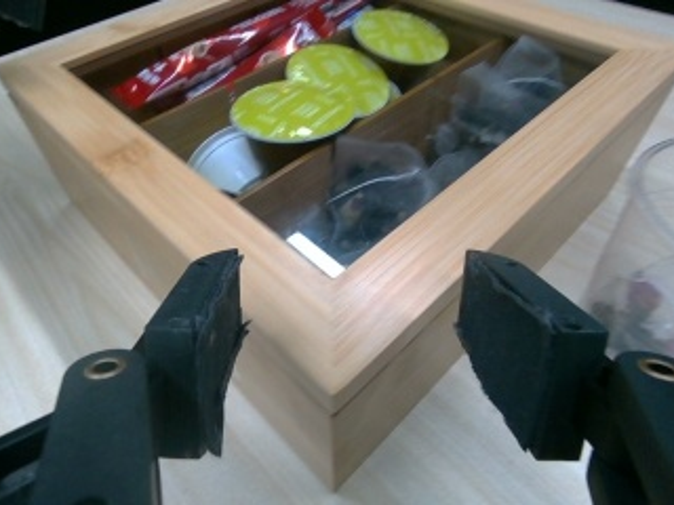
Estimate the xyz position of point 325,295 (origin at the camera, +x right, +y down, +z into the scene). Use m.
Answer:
(-0.003, 0.011, 0.121)

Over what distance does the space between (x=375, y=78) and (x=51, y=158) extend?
174 millimetres

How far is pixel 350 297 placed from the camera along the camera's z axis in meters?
0.121

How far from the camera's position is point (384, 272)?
0.414ft

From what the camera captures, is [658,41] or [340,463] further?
[658,41]

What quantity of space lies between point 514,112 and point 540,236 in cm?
5.7

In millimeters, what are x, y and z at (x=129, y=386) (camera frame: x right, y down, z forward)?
(-28, 18, 60)

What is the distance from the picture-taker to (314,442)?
14.1 centimetres

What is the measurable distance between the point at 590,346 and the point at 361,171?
0.136 m

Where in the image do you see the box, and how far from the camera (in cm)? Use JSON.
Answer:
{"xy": [371, 306], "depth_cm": 11.9}

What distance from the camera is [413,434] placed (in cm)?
18.4

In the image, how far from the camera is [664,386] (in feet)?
0.201

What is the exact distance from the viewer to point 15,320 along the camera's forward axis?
21.6 centimetres

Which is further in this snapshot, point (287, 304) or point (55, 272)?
point (55, 272)

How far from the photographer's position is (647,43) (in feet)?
0.701

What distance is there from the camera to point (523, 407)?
0.075m

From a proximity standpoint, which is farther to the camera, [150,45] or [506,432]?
[150,45]

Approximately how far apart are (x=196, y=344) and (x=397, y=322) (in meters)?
0.061
